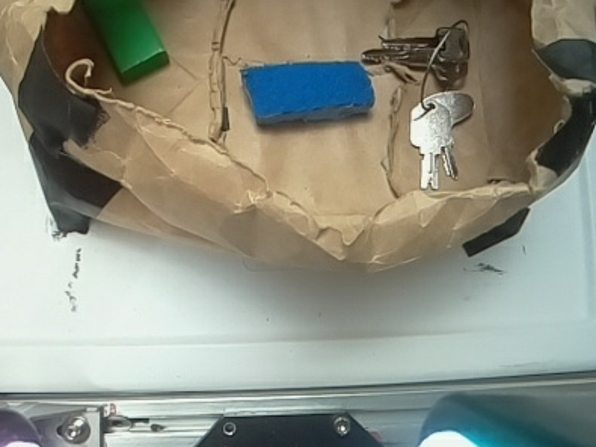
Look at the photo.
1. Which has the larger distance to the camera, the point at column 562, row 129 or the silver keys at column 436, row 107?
the silver keys at column 436, row 107
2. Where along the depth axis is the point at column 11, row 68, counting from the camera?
17.9 cm
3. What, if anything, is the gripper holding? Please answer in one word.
Nothing
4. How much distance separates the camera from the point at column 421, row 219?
18.7 cm
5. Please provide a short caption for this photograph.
Items sorted in a divided paper container
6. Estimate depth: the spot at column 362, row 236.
18.7 cm
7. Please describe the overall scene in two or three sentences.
An open brown paper container, patched with black tape, rests on a white surface and is divided into sections by paper ridges. It contains a green block on the left, a blue block in the middle and a bunch of metal keys on the right. Part of the robotic equipment is visible along the bottom edge of the photograph.
